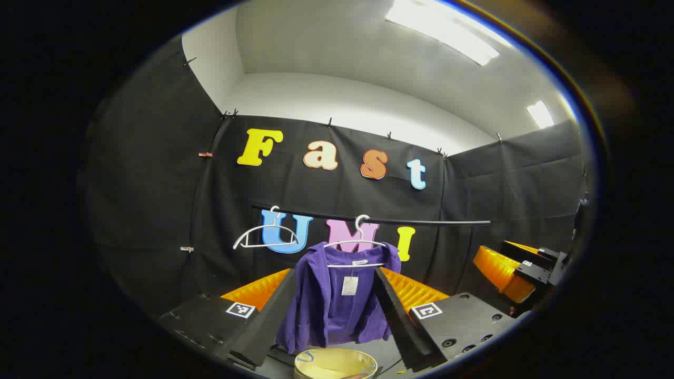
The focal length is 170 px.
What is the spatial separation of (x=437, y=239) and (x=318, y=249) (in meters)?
0.962

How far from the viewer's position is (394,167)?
47.32 inches

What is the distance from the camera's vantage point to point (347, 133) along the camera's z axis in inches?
48.79

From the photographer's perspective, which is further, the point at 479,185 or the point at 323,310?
the point at 479,185

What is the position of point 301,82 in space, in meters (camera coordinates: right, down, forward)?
(-0.485, -1.760, 1.858)

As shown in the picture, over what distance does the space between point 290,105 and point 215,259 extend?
1958 mm

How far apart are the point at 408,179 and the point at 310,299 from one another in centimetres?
107.8

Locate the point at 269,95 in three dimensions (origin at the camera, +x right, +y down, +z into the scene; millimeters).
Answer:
(-874, -1454, 1738)

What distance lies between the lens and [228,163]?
3.223 ft

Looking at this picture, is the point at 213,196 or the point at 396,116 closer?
the point at 213,196

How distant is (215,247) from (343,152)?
1.164 m

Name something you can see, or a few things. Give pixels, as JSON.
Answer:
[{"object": "empty hanger", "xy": [266, 234]}, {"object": "hamper", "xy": [335, 363]}, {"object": "rail", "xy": [421, 222]}]

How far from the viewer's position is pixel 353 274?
496 mm

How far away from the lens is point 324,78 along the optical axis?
1.923 meters

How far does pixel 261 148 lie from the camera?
1054mm

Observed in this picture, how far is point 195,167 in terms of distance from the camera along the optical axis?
82.6 centimetres

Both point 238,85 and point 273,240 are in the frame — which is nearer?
point 273,240

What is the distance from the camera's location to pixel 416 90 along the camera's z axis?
182.0 centimetres
